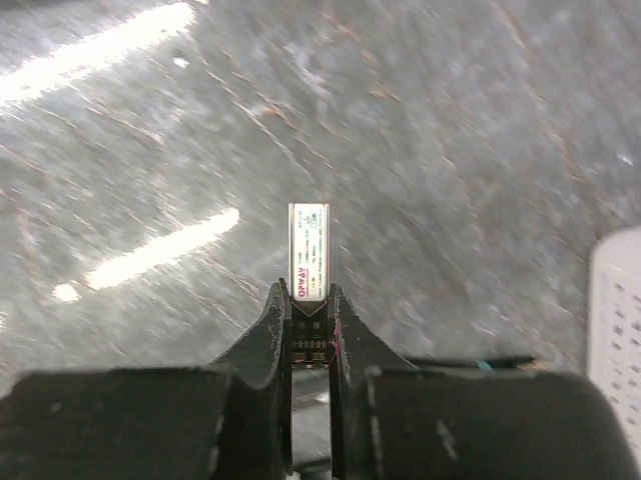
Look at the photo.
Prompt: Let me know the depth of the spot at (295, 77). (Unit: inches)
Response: 6.9 inches

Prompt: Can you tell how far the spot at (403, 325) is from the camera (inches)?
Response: 8.4 inches

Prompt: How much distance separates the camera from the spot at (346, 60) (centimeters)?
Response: 17.7 centimeters

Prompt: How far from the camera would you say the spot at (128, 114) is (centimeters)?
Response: 17.3 centimeters

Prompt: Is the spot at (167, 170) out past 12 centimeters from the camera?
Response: yes

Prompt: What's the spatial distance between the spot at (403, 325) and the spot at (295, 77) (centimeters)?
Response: 13.8 centimeters

